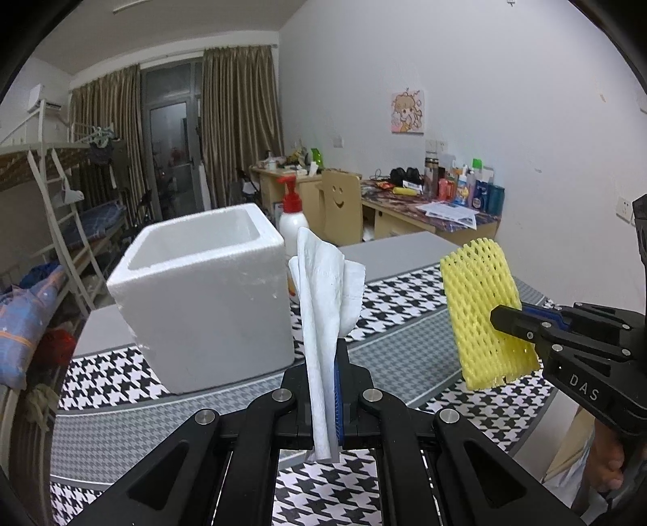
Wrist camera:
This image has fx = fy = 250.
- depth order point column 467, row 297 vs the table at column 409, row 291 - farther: table at column 409, row 291
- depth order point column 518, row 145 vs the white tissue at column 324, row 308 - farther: point column 518, row 145
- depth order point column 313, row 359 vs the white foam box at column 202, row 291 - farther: white foam box at column 202, row 291
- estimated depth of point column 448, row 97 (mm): 986
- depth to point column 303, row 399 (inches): 3.1
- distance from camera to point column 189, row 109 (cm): 257.8
